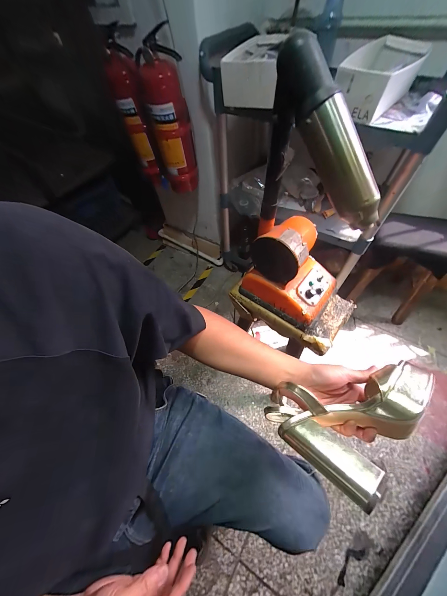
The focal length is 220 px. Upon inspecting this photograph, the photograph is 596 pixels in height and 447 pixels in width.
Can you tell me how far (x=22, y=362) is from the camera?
0.567 ft

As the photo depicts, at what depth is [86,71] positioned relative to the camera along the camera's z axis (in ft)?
2.518

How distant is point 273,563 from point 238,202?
1.316 meters

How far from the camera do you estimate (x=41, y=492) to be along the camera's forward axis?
22.8cm

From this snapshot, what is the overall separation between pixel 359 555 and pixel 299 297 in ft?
2.892

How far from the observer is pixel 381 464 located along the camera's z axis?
0.842 metres

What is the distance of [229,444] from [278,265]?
92.6 cm

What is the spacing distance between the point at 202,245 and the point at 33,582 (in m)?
1.333

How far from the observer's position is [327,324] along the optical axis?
621 mm

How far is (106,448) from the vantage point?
0.265 metres

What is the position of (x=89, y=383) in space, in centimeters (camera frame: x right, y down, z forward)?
(-13.5, 8.6, 22.4)

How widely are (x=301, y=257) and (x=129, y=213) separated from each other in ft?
4.467

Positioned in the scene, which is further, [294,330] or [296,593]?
[296,593]

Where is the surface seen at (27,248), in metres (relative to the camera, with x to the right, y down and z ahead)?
(-0.148, -0.037, 0.169)

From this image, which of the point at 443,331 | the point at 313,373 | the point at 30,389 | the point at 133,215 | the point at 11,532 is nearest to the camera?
the point at 30,389

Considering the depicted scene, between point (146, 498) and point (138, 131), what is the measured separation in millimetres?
1119

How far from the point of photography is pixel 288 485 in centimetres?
41.2

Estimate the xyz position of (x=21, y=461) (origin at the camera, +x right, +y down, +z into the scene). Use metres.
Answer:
(-0.181, 0.146, 0.200)

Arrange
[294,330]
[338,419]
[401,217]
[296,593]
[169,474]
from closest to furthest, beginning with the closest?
[338,419]
[169,474]
[294,330]
[296,593]
[401,217]

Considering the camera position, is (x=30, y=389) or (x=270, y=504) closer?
(x=30, y=389)

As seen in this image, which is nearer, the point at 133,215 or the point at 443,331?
the point at 443,331

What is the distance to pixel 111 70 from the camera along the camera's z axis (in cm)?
71.2

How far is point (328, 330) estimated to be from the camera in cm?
61.1
